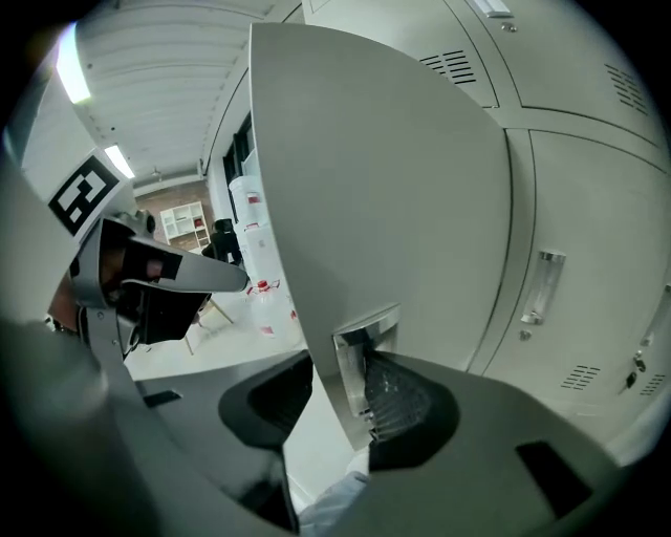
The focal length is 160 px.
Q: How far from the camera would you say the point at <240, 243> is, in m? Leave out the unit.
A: 1.34
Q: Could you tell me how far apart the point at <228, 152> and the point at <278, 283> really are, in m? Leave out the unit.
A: 3.20
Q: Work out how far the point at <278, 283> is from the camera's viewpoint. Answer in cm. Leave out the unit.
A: 104
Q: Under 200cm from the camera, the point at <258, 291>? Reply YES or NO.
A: YES
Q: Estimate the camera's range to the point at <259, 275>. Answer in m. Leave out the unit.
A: 1.33
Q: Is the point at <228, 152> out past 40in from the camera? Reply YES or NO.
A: YES
